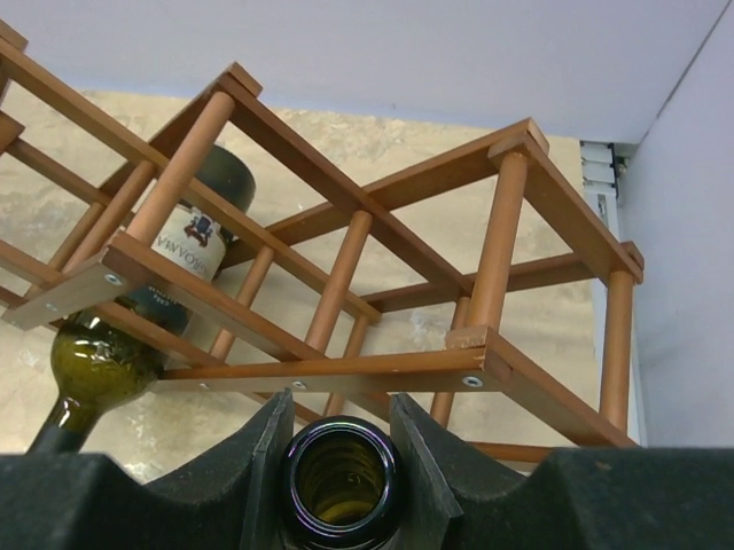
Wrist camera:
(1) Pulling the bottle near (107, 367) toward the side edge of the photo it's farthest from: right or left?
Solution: right
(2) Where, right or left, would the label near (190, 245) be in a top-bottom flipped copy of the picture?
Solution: left
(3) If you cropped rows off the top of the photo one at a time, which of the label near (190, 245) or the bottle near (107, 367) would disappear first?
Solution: the label
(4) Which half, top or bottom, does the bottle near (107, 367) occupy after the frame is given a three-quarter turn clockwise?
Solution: bottom
